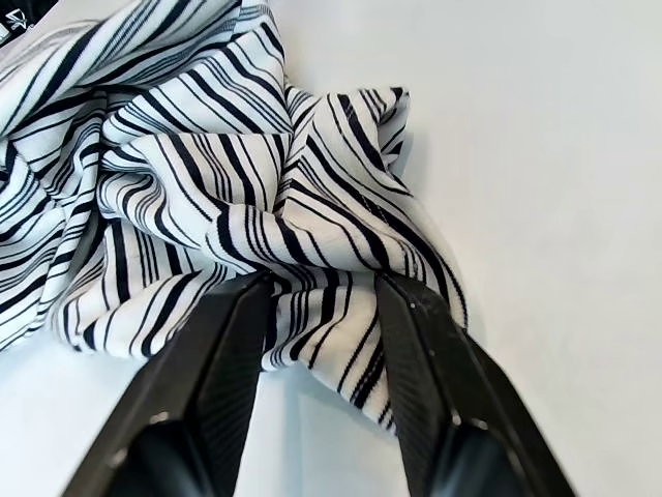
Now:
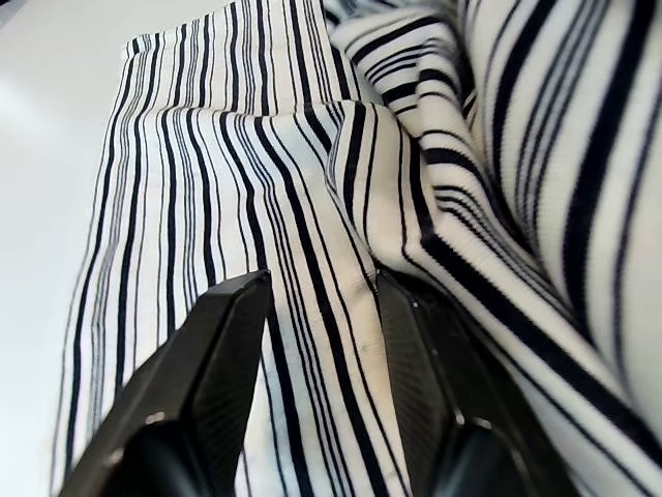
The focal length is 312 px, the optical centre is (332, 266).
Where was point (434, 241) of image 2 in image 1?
moved
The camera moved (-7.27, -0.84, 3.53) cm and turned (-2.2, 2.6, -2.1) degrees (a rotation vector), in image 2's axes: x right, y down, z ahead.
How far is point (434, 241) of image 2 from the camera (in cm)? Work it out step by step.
In image 1: it moved, so can't triangulate
Depth: about 7.6 cm
